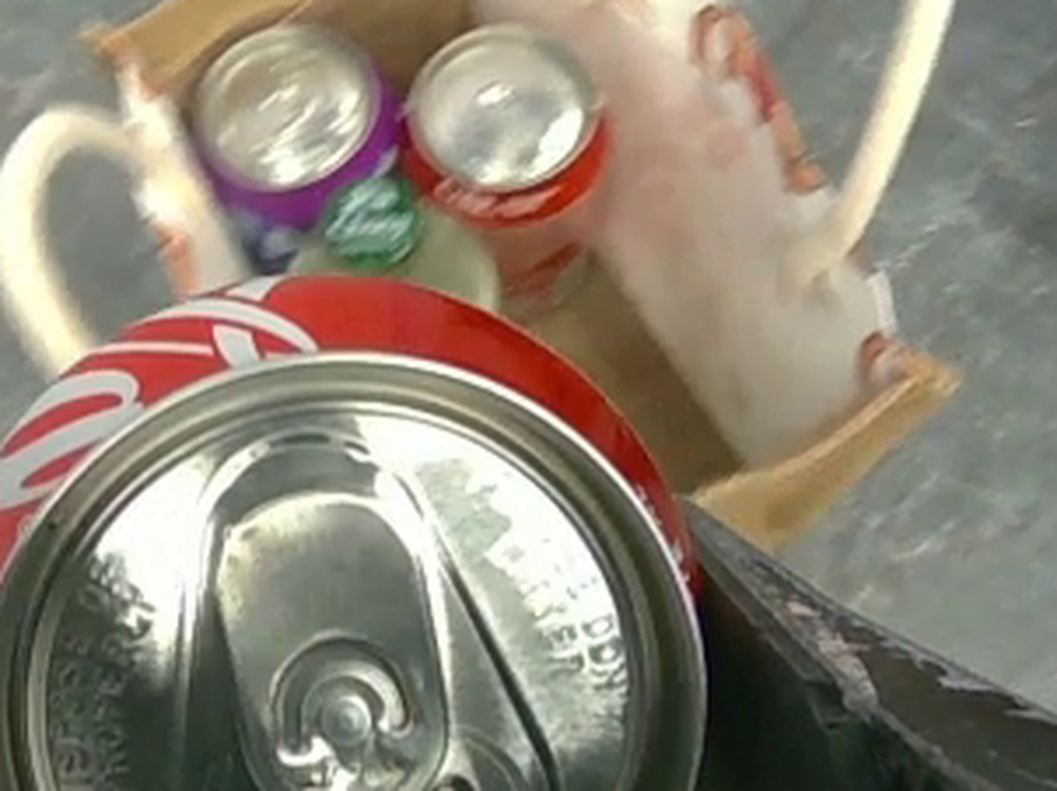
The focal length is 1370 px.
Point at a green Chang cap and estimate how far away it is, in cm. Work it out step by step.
Position in the image: (369, 225)
Edges: (327, 248), (415, 204)
Size in the image = √((415 − 327)² + (248 − 204)²) = 98 px
Actual size ≈ 2.5 cm
Depth = focal length × actual size ÷ size in the image = 1370 × 2.5 ÷ 98 = 34.9 cm
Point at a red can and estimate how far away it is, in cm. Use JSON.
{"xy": [260, 320], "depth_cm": 10.8}
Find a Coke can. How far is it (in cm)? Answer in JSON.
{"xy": [320, 624], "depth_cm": 10.0}
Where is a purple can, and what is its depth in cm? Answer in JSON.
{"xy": [299, 117], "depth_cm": 41.5}
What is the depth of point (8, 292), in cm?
27.2
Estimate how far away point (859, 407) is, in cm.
35.7
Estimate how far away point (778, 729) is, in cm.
9.5
